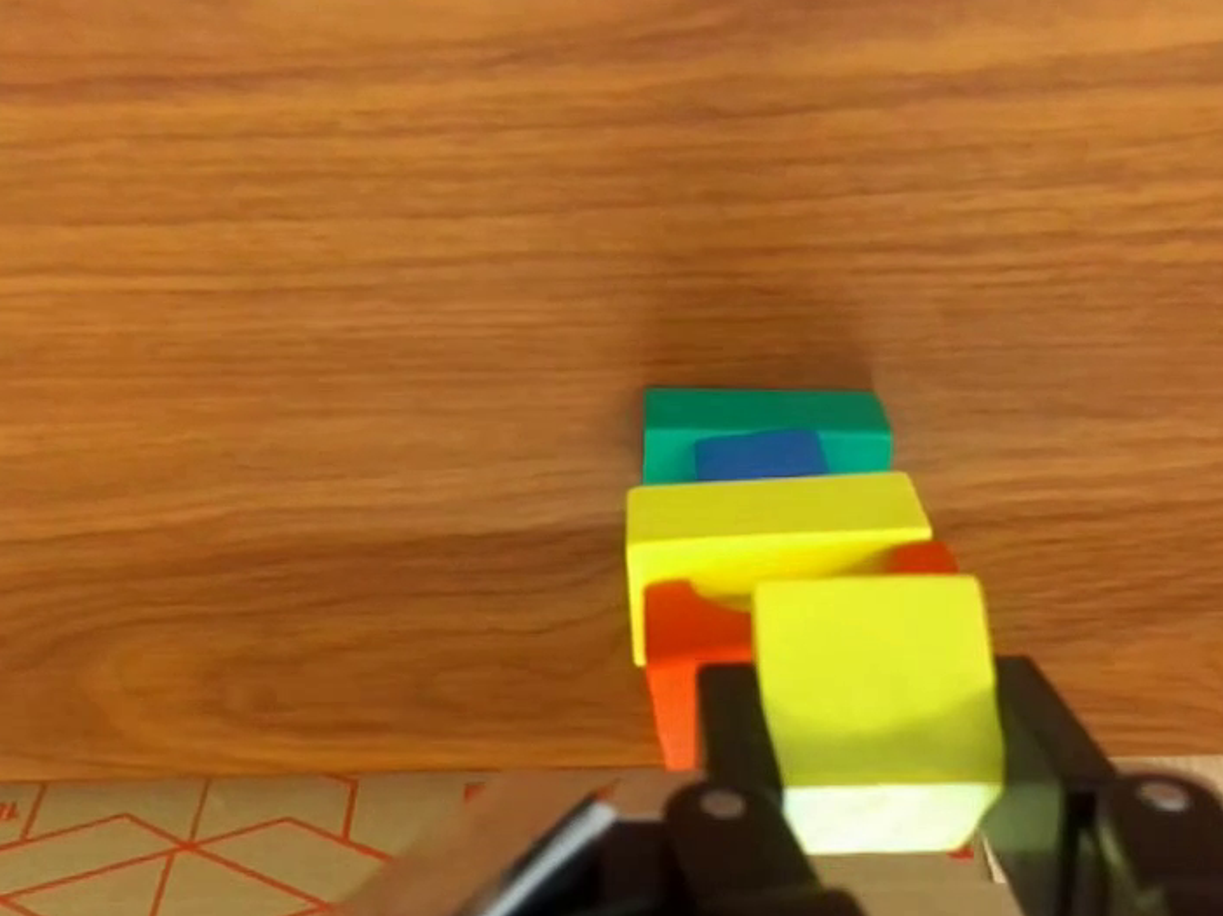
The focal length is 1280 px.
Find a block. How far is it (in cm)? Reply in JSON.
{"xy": [871, 645], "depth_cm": 16.6}
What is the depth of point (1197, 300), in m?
0.318
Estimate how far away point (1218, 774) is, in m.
0.390
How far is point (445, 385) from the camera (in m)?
0.331
